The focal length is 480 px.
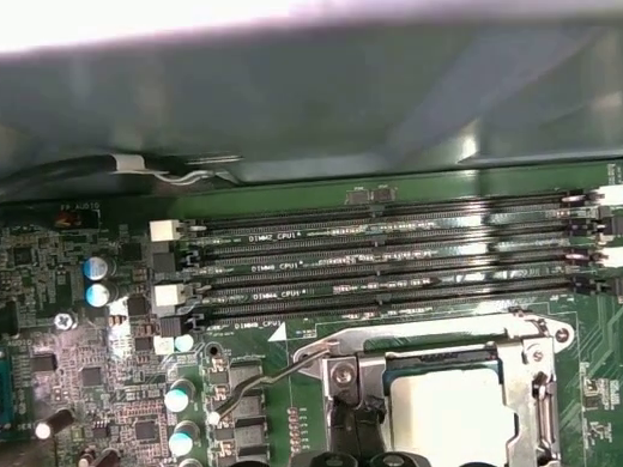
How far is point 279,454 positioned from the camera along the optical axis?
0.558 ft

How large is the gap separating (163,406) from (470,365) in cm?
11.0

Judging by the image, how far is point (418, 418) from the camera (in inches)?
6.41

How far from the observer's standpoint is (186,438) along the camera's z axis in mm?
160

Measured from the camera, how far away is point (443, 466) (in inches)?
6.44

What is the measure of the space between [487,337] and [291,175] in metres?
0.09

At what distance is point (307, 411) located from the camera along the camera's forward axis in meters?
0.17

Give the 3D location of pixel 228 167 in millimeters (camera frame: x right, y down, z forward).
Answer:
(-26, -21, 150)

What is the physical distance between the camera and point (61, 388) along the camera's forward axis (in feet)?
0.55

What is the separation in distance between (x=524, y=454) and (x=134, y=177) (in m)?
0.16

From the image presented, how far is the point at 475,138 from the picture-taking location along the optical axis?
0.13 meters

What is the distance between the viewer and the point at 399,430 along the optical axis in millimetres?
163

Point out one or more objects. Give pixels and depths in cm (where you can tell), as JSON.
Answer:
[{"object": "cpu", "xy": [447, 418], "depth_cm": 16.3}, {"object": "thin wire lever", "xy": [252, 383]}]

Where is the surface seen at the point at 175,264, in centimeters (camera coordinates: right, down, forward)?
(-4.3, 1.0, 15.2)

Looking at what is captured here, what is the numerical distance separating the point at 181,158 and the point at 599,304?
157 mm
